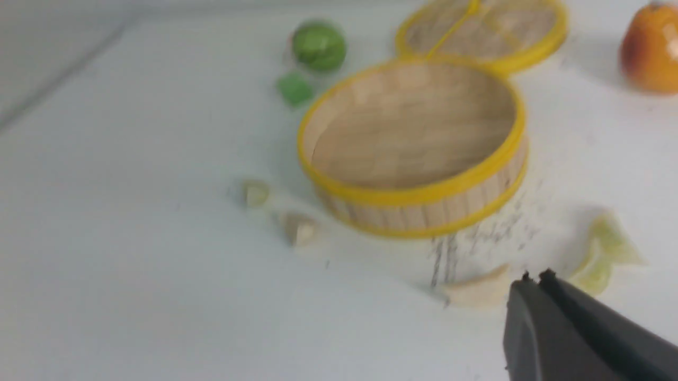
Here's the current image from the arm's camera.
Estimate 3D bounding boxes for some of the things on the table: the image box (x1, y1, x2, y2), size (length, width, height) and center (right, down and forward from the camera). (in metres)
- round wooden bowl: [298, 58, 528, 238], [0.212, 0.210, 0.065], [0.069, -0.049, 0.488] m

